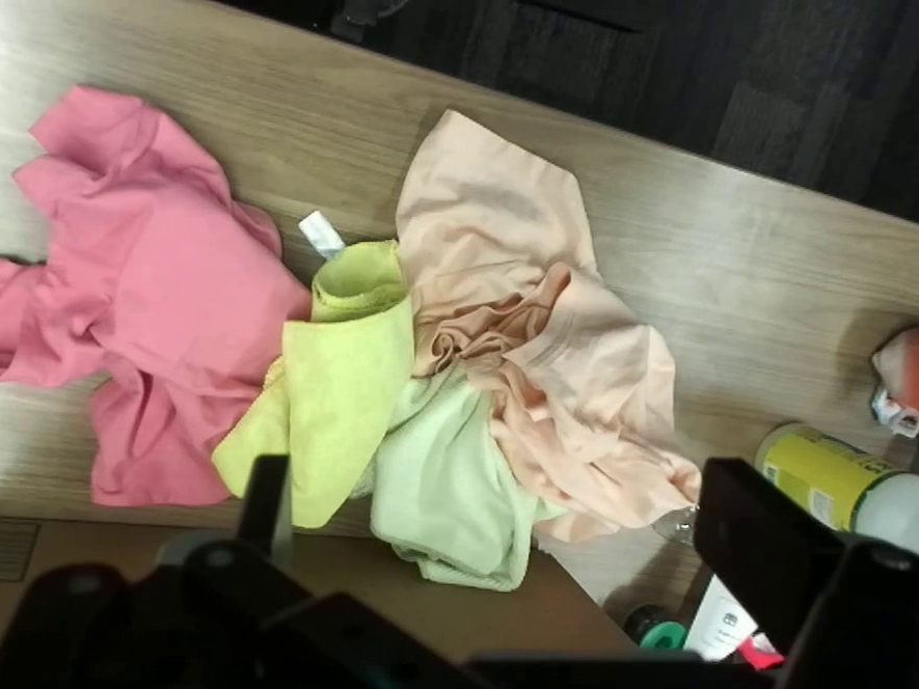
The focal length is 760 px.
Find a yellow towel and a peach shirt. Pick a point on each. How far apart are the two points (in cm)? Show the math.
Yellow towel: pixel (351, 385), depth ≈ 49.9 cm
Peach shirt: pixel (588, 385), depth ≈ 53.6 cm
Gap in the image plane ≈ 16.6 cm
Depth gap = 53.6 − 49.9 = 3.7 cm
Total distance = √(gap in the image plane² + depth gap²) = √(16.6² + 3.7²) = 17.0 cm
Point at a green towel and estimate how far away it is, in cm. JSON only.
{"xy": [449, 488], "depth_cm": 56.5}
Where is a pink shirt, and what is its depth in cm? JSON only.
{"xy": [195, 280], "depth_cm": 48.0}
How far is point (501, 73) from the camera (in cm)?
131.4
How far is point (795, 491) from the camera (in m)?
0.642
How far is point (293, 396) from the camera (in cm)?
51.4
